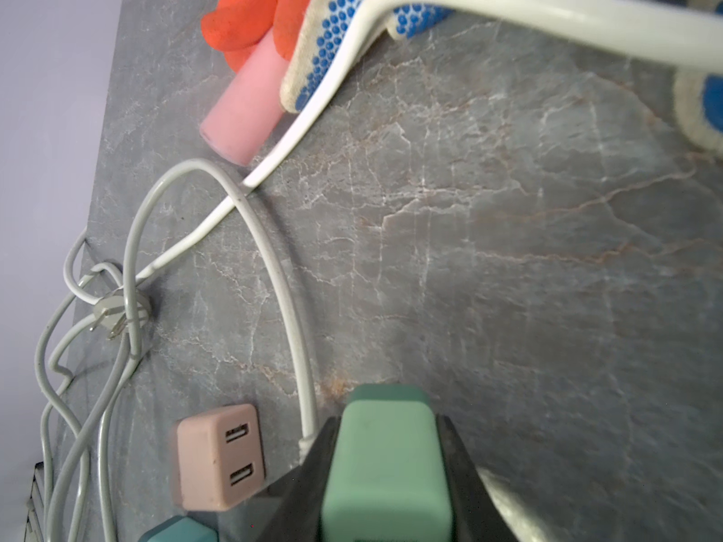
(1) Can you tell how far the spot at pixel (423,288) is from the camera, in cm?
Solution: Maybe 11.6cm.
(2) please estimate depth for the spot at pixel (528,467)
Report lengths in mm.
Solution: That's 93mm.
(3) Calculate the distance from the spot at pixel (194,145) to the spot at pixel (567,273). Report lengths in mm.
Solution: Close to 256mm.
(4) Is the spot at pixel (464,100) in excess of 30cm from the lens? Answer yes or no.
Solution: No.
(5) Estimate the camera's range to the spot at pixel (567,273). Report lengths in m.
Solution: It's about 0.087m away.
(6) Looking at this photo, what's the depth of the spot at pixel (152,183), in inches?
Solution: Somewhere near 11.2in.
